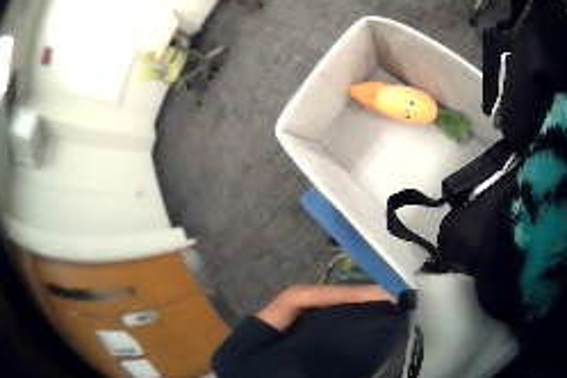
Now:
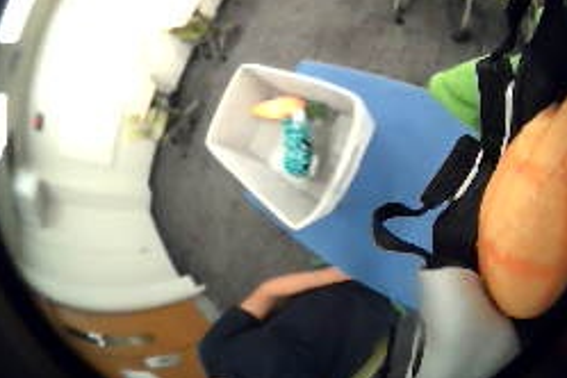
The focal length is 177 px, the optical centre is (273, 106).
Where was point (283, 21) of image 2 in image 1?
out of view
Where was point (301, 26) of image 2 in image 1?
out of view
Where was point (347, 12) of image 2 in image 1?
out of view
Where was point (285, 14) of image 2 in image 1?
out of view
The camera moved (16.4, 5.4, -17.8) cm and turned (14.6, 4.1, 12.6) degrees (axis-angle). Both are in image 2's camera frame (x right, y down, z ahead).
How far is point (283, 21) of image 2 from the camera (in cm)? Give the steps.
Match in image 1: out of view, so can't triangulate
Estimated depth ≈ 182.2 cm
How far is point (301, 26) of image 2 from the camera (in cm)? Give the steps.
Match in image 1: out of view, so can't triangulate
Estimated depth ≈ 164.2 cm
